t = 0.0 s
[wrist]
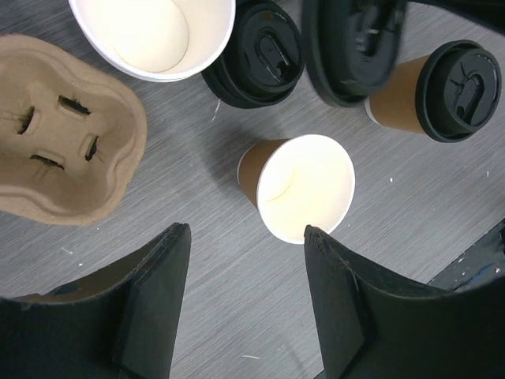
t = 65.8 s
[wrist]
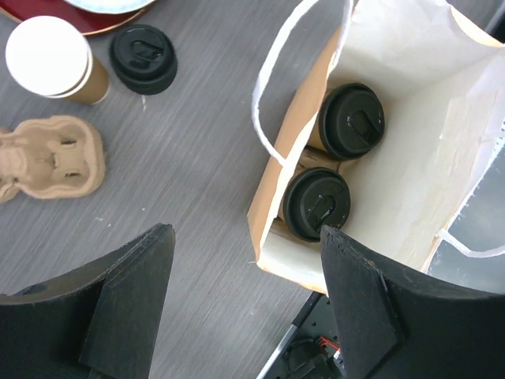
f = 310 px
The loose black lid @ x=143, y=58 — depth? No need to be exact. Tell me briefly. 41cm.
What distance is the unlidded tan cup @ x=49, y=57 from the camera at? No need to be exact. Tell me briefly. Looks like 35cm.
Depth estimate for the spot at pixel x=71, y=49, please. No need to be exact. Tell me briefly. Looks like 35cm.
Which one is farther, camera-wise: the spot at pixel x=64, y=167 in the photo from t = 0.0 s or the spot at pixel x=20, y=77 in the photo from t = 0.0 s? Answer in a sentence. The spot at pixel x=64, y=167 in the photo from t = 0.0 s sits farther back.
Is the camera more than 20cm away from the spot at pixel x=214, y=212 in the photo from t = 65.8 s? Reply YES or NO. YES
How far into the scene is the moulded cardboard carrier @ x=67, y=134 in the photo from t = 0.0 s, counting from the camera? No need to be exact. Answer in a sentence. It's 23cm away.
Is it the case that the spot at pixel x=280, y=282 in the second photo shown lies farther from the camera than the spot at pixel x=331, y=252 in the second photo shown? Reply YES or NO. YES
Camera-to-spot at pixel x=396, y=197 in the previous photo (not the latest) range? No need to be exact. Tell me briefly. Maybe 40cm.
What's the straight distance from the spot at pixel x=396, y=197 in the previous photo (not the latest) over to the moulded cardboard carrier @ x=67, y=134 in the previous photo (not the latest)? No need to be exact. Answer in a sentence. I get 37cm.
